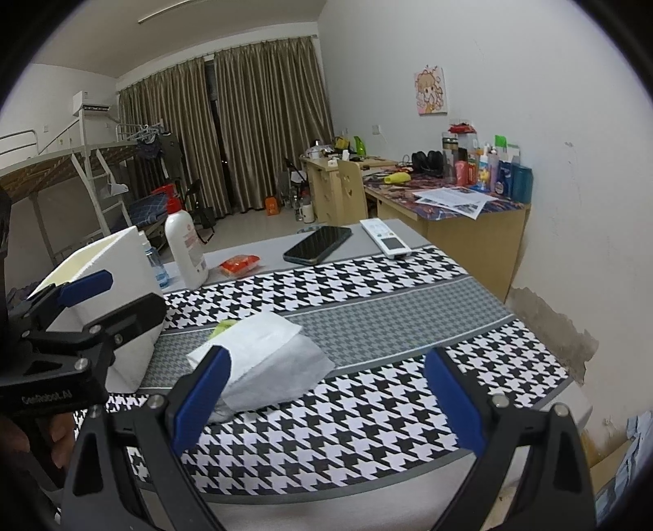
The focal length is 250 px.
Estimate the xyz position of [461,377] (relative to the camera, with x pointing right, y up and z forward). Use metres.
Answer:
(0.051, -0.037, 0.080)

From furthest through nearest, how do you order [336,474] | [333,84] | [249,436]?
[333,84] → [249,436] → [336,474]

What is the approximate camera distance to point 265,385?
0.205 meters

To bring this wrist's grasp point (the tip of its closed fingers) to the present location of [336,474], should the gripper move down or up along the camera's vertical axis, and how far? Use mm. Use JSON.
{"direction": "down", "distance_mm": 115}

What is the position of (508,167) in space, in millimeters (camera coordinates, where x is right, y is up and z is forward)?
(690, 423, 699)

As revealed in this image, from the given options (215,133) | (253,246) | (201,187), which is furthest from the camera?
(201,187)

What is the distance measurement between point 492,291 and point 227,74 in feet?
12.863

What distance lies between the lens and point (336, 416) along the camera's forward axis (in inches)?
7.77

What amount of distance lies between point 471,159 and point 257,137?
310.0cm

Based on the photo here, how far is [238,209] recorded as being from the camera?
3.554 meters

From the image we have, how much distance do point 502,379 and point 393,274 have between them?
0.758ft

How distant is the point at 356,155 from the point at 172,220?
2.255m

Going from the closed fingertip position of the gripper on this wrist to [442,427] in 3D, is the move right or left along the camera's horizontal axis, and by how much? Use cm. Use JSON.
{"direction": "right", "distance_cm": 9.7}

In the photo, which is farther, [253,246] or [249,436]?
[253,246]

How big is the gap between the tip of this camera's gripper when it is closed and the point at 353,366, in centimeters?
13.0

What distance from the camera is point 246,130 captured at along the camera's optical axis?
2940mm

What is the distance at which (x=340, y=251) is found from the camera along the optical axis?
46.9 centimetres

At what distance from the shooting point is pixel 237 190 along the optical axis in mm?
3358

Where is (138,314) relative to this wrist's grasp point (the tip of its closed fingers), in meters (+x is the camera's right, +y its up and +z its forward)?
(-0.095, 0.019, -0.031)

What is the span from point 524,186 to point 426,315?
2.666ft

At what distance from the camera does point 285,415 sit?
203 millimetres

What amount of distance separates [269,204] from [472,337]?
323.7cm

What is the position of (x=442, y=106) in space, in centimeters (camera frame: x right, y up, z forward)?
(61.3, 91.8, 99.6)

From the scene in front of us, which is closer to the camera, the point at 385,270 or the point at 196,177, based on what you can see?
the point at 385,270

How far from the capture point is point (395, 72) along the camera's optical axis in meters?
1.255

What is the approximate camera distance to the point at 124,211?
5.045 feet

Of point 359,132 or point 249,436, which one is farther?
point 359,132
